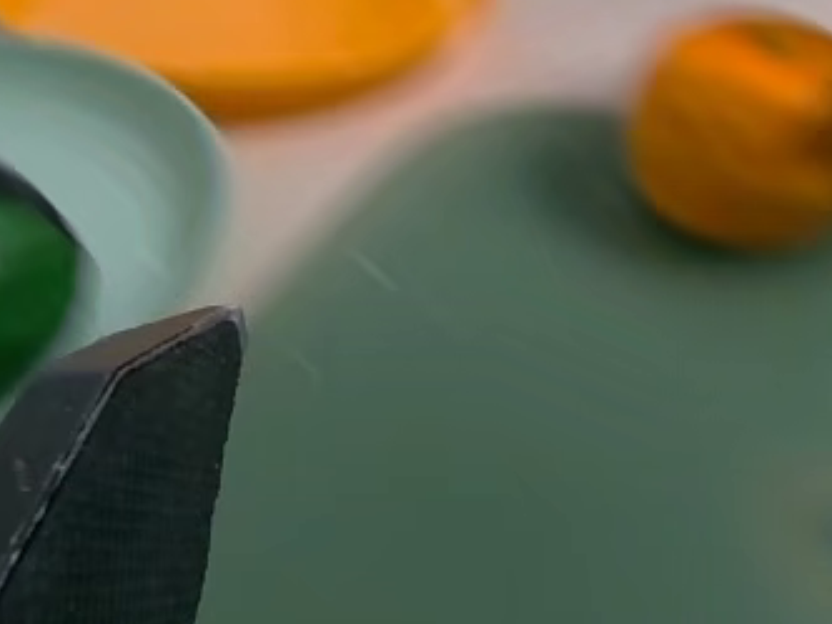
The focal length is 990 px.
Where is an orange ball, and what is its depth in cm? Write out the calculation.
Position in the image: (755, 119)
Edges: (751, 18), (751, 249)
Size in the image = 249 − 18 = 231 px
Physical size ≈ 6.3 cm
Depth = focal length × physical size ÷ size in the image = 990 × 6.3 ÷ 231 = 27.0 cm
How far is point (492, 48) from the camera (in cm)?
38.1
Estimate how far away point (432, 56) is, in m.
0.37
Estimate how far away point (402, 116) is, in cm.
33.5
